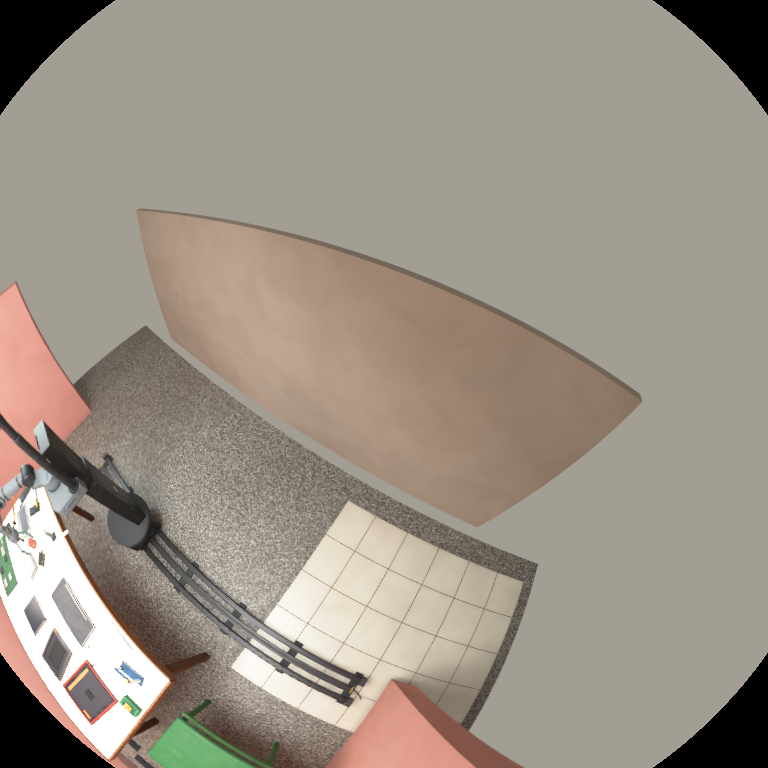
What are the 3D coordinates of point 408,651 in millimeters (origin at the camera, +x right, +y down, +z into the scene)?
(169, 1849, 1326)

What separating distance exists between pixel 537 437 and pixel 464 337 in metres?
0.624

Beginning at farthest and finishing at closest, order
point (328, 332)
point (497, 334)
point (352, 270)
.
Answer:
point (328, 332) → point (352, 270) → point (497, 334)

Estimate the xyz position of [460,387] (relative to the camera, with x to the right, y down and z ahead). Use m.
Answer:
(0.351, 0.016, 1.264)

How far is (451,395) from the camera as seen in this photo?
1.320 metres

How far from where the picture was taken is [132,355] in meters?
2.559

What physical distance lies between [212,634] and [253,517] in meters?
1.010

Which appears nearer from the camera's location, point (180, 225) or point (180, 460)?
point (180, 225)

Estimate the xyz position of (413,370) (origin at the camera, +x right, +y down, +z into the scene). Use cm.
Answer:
(14.0, -6.4, 133.7)

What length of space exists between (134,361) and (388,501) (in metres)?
3.350

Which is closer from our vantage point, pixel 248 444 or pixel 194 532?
pixel 194 532

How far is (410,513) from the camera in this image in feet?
6.826

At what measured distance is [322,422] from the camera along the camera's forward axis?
2094 millimetres

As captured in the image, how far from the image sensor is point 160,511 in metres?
1.616

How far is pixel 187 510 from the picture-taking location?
1.702 metres

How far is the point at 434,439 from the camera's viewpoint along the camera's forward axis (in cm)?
158.8

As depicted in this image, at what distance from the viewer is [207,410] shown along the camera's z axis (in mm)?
2343

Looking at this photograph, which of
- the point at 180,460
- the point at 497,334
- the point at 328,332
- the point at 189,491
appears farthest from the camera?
the point at 180,460

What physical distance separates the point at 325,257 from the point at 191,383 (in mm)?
2291

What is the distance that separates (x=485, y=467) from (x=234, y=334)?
78.66 inches

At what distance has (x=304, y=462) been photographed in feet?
7.291

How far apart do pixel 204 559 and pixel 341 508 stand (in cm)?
116.6

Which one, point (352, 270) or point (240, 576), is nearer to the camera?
point (352, 270)
